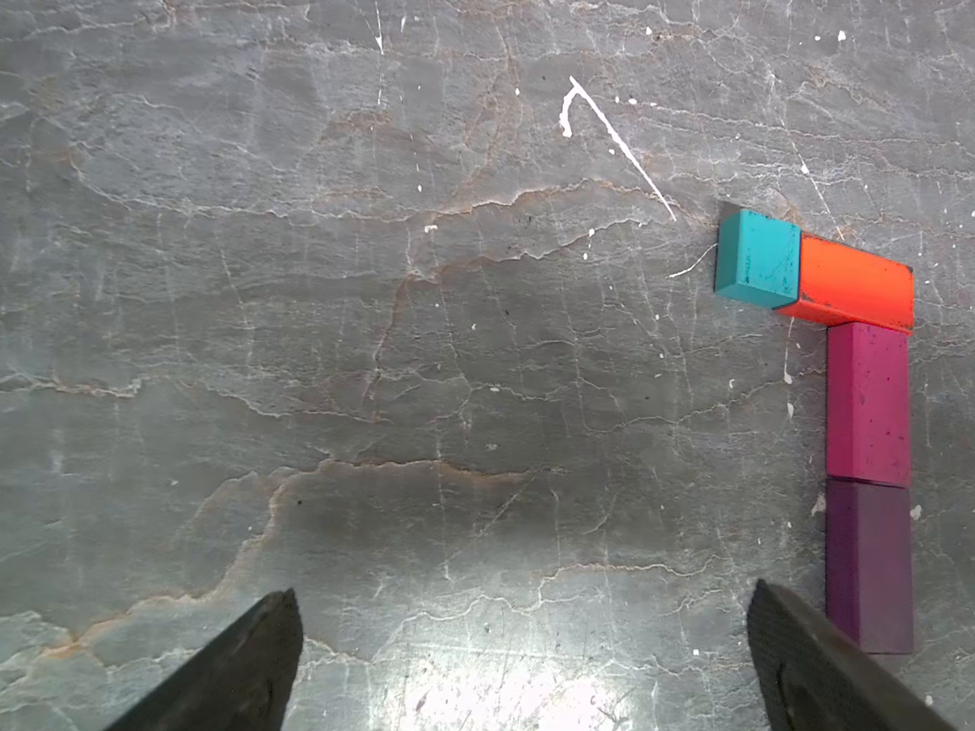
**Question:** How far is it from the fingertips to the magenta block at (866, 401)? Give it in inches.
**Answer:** 6.9

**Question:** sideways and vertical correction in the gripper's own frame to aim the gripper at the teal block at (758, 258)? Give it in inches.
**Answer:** right by 3.7, up by 1.4

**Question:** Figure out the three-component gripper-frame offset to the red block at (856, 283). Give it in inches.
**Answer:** right by 5.5, up by 0.9, forward by 5.0

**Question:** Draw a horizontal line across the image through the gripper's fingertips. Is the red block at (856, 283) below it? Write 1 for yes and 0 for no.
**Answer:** 0

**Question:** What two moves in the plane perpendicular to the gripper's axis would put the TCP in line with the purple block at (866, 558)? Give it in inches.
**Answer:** right by 5.3, down by 2.4

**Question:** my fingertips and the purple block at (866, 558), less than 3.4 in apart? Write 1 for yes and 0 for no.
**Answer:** 0

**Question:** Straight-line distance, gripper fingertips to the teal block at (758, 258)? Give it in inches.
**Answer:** 6.2

